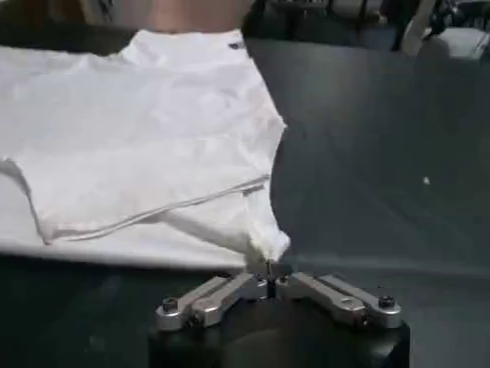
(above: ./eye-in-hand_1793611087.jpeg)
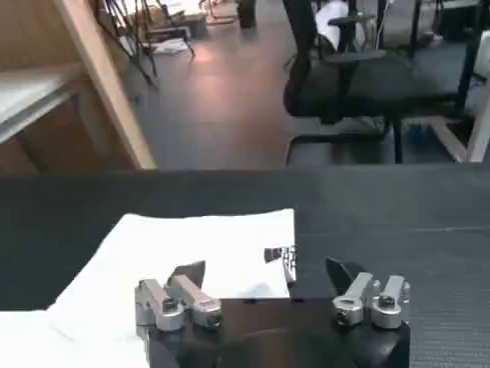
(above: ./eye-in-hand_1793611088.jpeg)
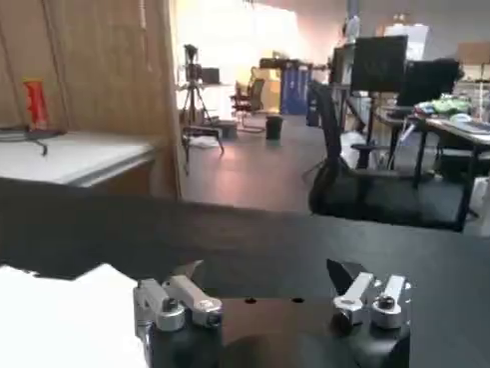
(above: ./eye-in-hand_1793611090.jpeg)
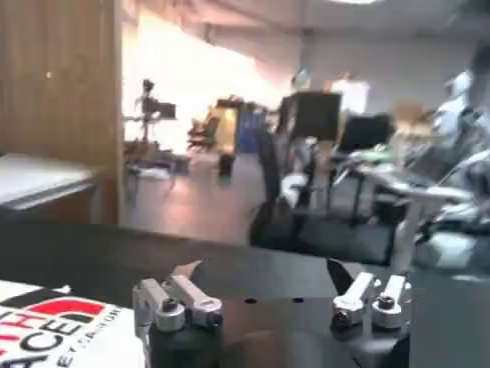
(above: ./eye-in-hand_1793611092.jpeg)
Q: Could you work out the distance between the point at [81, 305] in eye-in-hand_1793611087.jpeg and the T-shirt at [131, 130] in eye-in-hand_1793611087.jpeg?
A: About 0.191 m
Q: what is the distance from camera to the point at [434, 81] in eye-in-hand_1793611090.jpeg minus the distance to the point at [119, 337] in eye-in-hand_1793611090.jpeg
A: About 3.284 m
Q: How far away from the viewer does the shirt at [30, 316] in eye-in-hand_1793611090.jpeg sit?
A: About 0.339 m
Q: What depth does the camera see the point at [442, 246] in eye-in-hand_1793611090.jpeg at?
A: About 0.482 m
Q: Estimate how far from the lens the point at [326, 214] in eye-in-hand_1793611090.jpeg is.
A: About 1.563 m
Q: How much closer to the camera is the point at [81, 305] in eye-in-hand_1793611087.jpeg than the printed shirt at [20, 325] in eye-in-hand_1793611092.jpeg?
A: 0.137 m
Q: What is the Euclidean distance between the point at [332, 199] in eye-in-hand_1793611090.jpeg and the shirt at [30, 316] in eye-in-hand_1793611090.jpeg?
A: About 1.325 m
